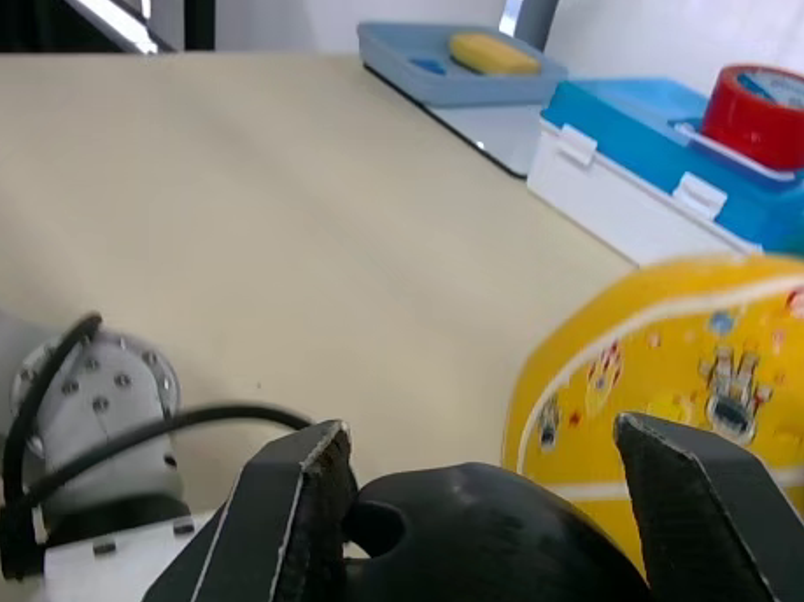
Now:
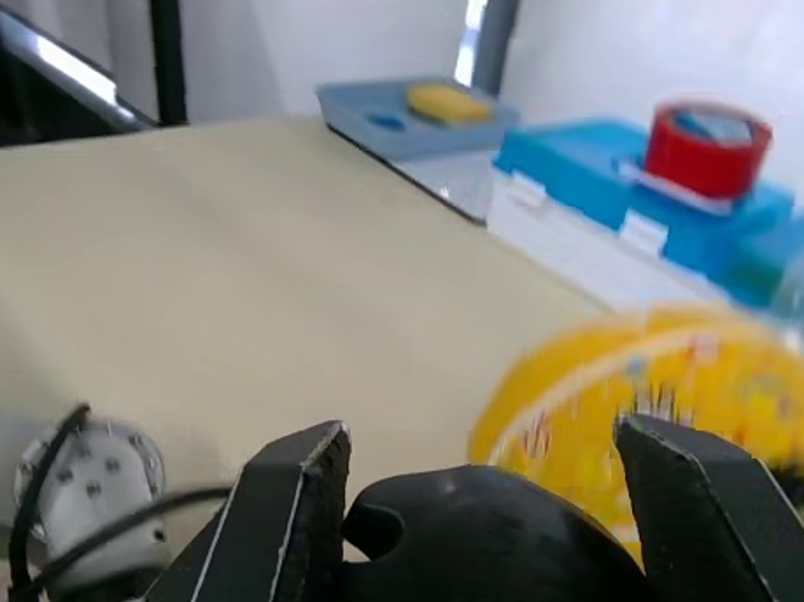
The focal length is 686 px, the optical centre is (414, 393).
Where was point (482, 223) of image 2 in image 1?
[523, 178]
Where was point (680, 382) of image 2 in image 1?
[780, 330]
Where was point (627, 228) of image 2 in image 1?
[683, 191]
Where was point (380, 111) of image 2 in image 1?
[422, 55]
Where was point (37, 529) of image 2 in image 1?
[35, 442]
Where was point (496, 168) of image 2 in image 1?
[544, 120]
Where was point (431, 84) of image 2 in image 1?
[476, 33]
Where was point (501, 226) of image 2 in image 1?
[544, 182]
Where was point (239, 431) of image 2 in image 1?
[258, 364]
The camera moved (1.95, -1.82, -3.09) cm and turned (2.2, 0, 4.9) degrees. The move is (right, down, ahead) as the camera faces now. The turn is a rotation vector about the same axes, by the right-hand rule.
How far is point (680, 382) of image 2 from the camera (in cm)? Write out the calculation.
In image 1: (780, 330)
Lens distortion: small
With the camera's turn undone = (780, 330) rotated by (-2.2, 0, -4.9) degrees = (773, 326)
Shift in x = 773 - 680 = 93 px
Pixels from centre = 773 - 414 = 359 px
Depth = (focal length * move right - pixels from centre * move ahead) / shift = (686 * 1.95 - 359 * (-3.09)) / 93 = (1337.7 - (-1109.31)) / 93 = 2447.01 / 93 = 26.3 cm
